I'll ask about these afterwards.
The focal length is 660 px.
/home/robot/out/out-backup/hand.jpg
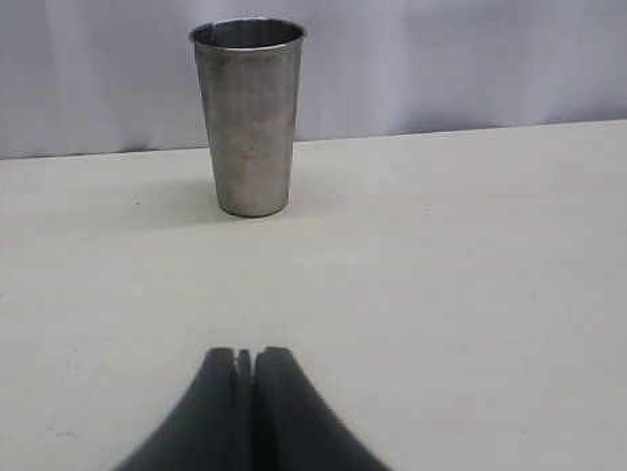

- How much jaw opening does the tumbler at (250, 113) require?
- Approximately 7.1 cm
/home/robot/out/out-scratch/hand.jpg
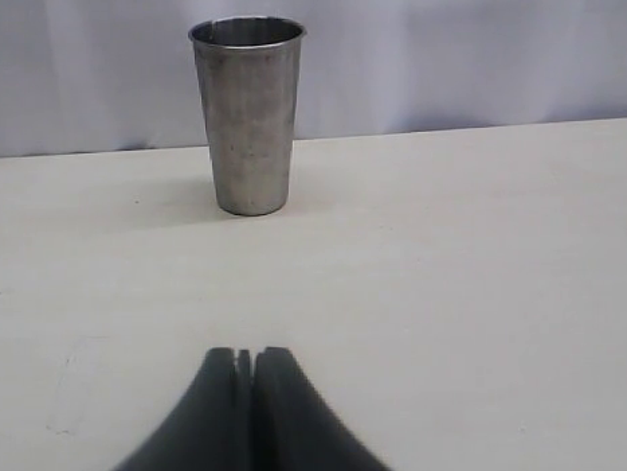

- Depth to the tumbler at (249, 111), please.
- Approximately 49.3 cm
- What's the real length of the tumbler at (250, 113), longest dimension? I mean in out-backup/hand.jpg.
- Approximately 15.9 cm
